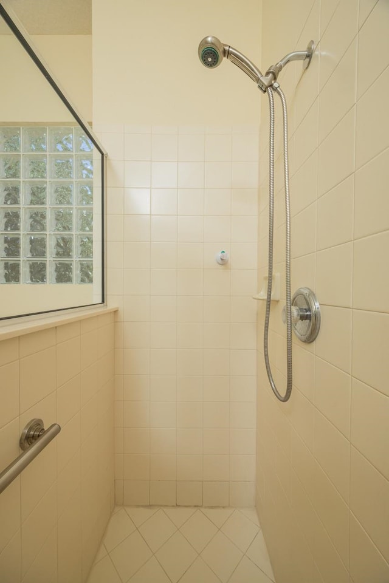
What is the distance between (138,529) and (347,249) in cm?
148

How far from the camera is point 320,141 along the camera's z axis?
1.90 ft

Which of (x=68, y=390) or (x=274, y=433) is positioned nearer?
(x=68, y=390)

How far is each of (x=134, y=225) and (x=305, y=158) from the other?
836 millimetres

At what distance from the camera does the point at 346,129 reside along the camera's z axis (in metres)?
0.47

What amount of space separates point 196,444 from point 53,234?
1.27m

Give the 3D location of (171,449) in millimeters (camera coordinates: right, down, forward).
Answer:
(-125, 846, 1193)

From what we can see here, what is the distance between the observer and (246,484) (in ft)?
3.92

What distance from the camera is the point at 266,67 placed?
1.07 meters

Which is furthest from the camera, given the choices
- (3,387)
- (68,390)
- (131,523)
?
(131,523)

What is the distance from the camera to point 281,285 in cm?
85

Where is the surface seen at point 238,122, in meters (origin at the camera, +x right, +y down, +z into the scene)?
(0.23, -0.89, 1.18)

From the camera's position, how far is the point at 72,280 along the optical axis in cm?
107

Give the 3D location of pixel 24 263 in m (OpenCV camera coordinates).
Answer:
(-0.65, -0.11, 0.86)

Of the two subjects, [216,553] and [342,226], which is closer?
[342,226]

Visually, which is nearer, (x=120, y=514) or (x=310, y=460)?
(x=310, y=460)

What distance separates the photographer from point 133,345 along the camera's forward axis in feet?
3.92

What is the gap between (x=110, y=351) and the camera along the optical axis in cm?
114

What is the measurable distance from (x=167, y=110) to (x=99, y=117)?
36 cm

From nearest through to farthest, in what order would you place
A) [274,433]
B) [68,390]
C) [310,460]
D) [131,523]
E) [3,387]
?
[3,387] < [310,460] < [68,390] < [274,433] < [131,523]

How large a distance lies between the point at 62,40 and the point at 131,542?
9.21 feet

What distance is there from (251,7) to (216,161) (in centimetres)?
80

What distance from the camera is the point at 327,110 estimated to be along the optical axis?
1.78ft
